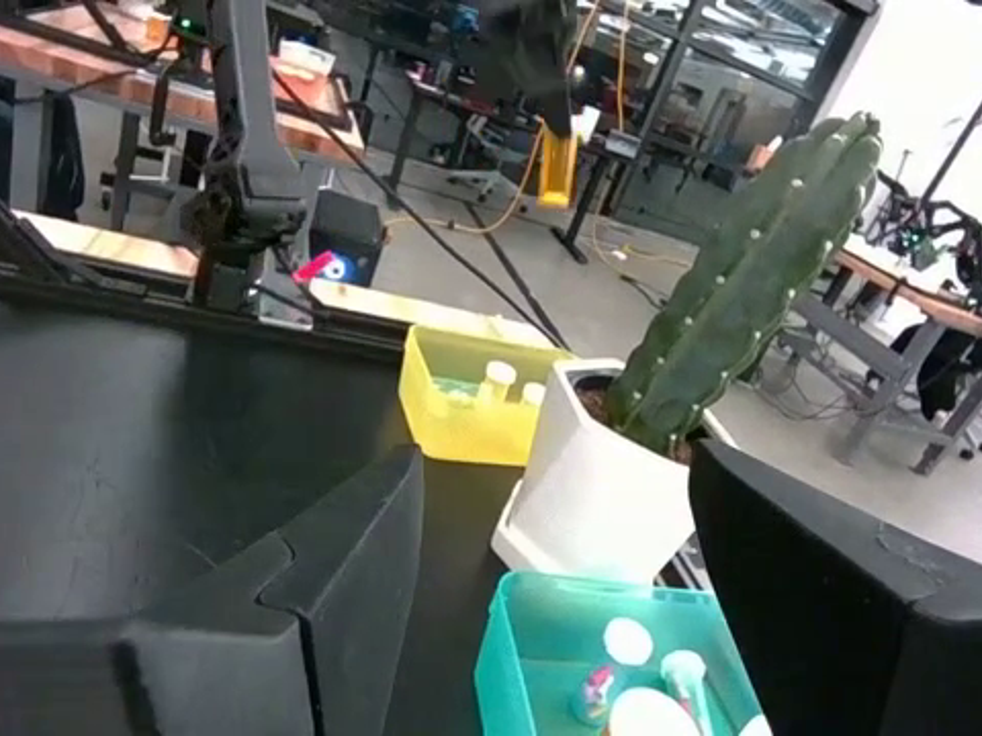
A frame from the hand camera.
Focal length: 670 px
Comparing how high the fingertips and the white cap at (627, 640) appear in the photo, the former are higher.
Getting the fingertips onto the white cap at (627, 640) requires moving 5.4 centimetres right, 21.2 centimetres down and 18.9 centimetres forward.
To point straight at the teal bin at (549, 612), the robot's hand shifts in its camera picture down.
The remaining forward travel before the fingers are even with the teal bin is 21.7 centimetres.
